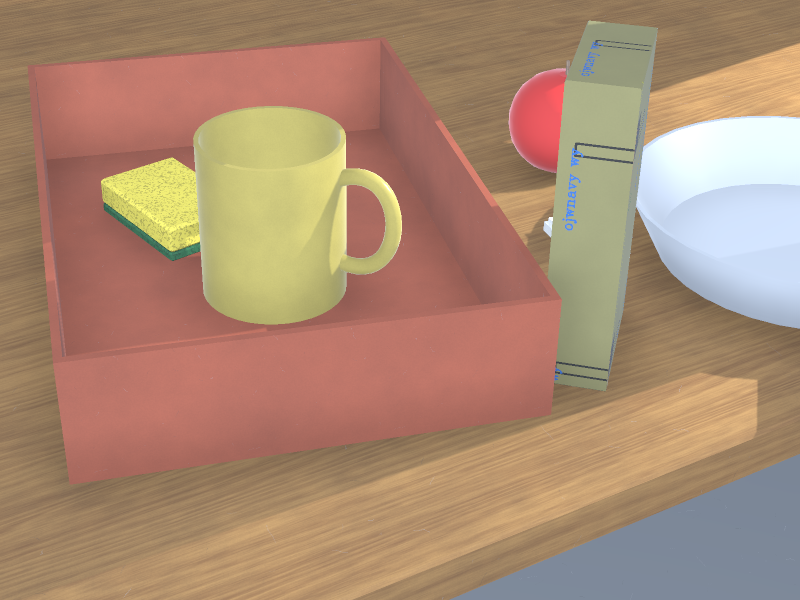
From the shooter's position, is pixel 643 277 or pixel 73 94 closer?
pixel 643 277

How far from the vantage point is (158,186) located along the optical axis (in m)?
0.929

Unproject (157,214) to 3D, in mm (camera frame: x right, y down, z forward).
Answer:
(-157, -55, 895)

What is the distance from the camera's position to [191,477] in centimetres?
71.3

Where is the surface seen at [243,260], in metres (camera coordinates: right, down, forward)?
(-0.091, -0.023, 0.811)

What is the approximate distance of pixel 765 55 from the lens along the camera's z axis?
1220 mm

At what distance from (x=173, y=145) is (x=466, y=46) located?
1.039 feet

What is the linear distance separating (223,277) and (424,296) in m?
0.126

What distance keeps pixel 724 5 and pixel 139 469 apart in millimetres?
842

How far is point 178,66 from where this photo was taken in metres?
1.002

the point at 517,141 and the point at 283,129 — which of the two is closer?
the point at 283,129

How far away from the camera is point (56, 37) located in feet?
4.020

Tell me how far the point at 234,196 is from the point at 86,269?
145 mm

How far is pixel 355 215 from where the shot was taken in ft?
3.116

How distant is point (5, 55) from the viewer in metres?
1.188

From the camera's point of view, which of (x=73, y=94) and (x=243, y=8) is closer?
(x=73, y=94)

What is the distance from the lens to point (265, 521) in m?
0.686
